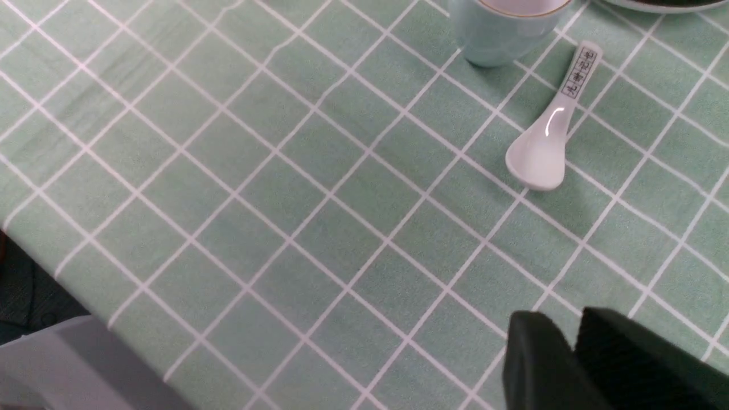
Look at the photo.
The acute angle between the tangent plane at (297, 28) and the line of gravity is 90 degrees.
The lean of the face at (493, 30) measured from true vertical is 8 degrees.
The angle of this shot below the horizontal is 73 degrees.
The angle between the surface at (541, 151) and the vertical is 68 degrees.
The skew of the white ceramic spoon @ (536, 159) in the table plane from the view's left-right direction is 55 degrees.
